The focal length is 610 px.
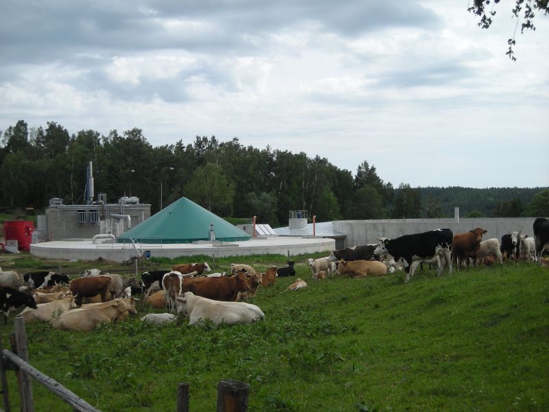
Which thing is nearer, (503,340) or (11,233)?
(503,340)

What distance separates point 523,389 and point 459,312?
388 centimetres

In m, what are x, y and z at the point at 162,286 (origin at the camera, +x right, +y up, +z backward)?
(-3.42, -2.47, -18.64)

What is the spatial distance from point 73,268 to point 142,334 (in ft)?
68.2

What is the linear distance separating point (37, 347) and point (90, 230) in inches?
1890

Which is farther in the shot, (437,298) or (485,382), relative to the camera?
(437,298)

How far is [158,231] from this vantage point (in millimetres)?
43812

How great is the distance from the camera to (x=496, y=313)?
10.2m

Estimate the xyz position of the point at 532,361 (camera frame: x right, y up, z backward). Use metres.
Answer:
(3.31, -1.99, -7.80)

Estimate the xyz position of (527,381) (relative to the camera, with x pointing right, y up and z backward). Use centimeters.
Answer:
(303, -210, -729)

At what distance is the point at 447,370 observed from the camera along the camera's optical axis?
27.0 feet

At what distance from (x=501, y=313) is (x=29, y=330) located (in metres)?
10.4

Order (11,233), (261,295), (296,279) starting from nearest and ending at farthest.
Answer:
(261,295) < (296,279) < (11,233)

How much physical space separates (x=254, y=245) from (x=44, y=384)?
1287 inches

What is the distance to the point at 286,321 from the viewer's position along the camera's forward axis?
13.3 meters

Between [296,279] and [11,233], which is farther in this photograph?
[11,233]

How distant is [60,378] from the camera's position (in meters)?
9.79

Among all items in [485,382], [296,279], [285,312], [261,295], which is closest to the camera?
[485,382]

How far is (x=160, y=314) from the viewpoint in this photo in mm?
14844

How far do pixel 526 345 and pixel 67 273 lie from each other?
81.9ft

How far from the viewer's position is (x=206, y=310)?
14070mm

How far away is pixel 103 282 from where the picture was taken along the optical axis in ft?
62.5

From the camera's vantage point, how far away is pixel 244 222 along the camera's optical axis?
7638cm
